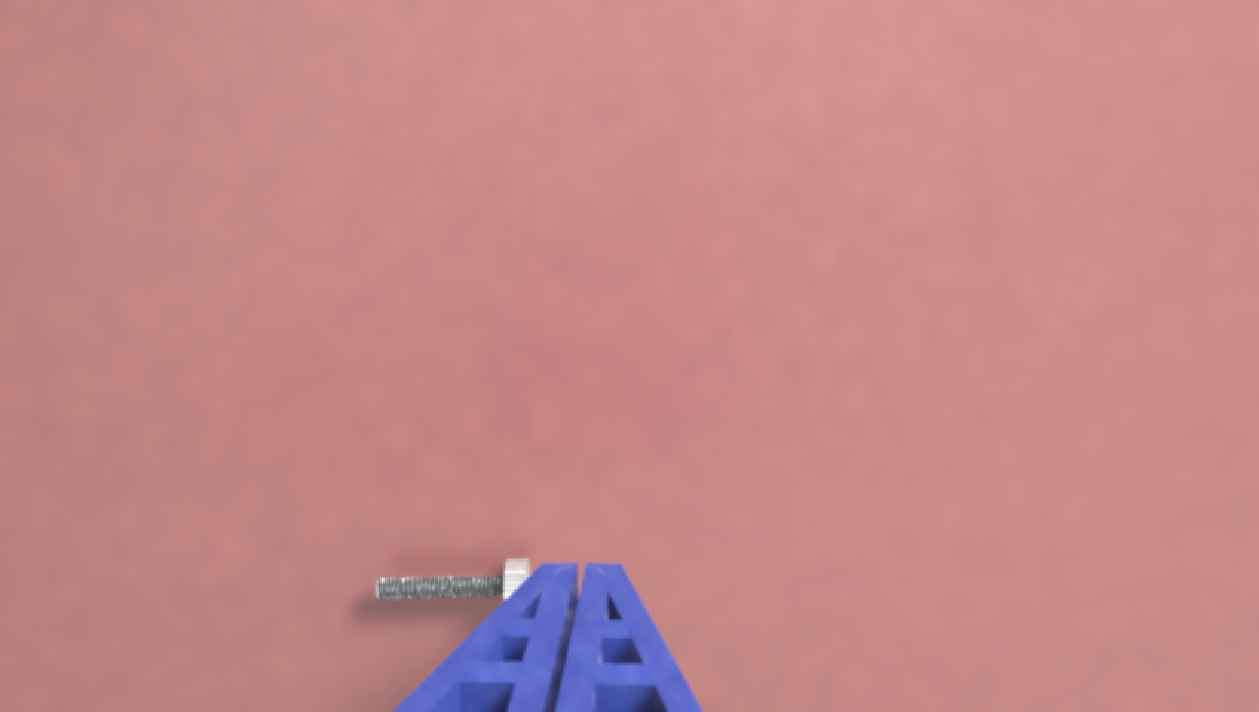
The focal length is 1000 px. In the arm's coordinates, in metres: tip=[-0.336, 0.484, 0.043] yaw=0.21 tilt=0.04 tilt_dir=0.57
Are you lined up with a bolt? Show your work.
Bolt: pixel (456, 583)
Going straight down, the gripper lands at: (589, 508)
Offset right in the image ~ -0.017 m
Offset up in the image ~ -0.009 m
Image right, in the arm's axes = (cos(yaw), sin(yaw)) = (cos(0.21), sin(0.21)) = (0.978, 0.208)
Image up, in the arm's axes = (-sin(yaw), cos(yaw)) = (-0.208, 0.978)
Move = offset right * image right + offset up * image up = -0.017 * (0.978, 0.208) + (-0.009) * (-0.208, 0.978) = (-0.015, -0.012) m
New position = tip + move = (-0.336, 0.484) + (-0.015, -0.012) = (-0.351, 0.472) m
Distance to move = sqrt((-0.015)**2 + (-0.012)**2) = 0.019 m
Lined up (within 0.02 m)? 0.019 < 0.02, so yes
